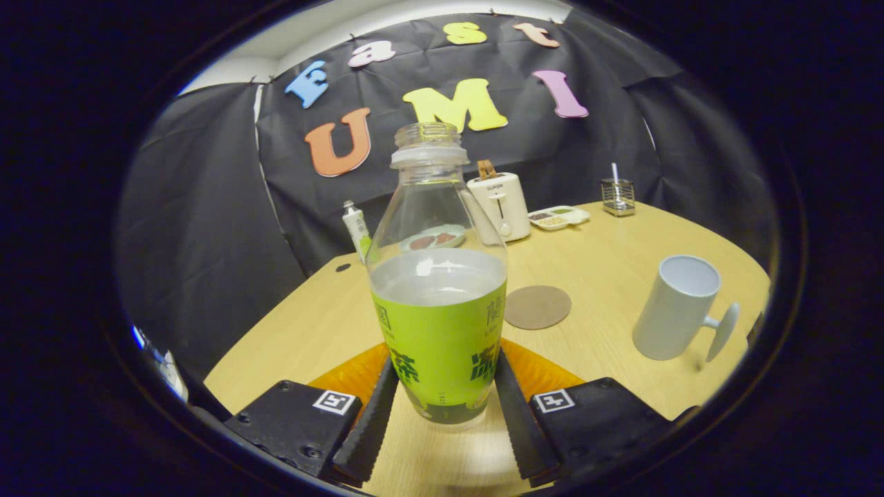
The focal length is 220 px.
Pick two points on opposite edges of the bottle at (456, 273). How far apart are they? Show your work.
Physical span: about 5.9 cm
Endpoints: (369, 273), (506, 273)
Span in pixels = 506 - 369 = 137 px
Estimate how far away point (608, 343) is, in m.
0.167
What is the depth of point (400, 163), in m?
0.089
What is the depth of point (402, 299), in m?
0.084
